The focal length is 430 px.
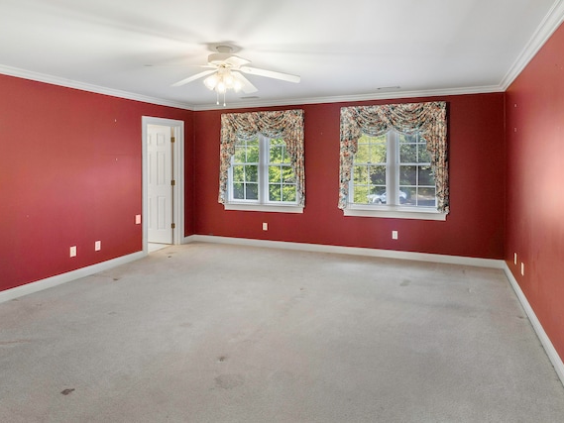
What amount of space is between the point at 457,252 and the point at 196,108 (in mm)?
4869

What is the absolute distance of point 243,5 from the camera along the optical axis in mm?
2771

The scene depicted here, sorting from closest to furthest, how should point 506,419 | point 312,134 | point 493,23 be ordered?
1. point 506,419
2. point 493,23
3. point 312,134

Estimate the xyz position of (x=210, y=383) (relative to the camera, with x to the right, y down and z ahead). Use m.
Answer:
(-0.45, 1.09, 2.68)

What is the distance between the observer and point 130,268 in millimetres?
5726

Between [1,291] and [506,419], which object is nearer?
[506,419]

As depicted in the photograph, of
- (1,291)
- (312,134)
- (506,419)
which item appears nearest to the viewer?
(506,419)

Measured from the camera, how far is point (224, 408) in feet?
7.89

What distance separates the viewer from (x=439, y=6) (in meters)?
2.82

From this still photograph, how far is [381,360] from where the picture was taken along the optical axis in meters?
3.05

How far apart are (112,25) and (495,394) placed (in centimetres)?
359

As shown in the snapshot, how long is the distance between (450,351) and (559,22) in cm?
243

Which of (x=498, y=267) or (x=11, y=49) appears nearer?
(x=11, y=49)

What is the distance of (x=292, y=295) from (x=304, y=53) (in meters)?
2.45

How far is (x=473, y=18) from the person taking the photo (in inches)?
121

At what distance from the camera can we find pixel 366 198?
663cm

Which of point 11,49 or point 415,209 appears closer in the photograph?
point 11,49

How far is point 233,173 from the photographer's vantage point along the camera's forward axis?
757 centimetres

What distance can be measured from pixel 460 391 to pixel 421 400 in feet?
0.94

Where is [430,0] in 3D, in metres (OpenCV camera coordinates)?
(0.94, -1.33, 2.71)

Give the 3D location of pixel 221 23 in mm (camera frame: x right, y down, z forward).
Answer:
(-444, -1381, 3105)

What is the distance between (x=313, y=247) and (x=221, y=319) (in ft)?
10.9

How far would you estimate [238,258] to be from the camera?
6.38 meters
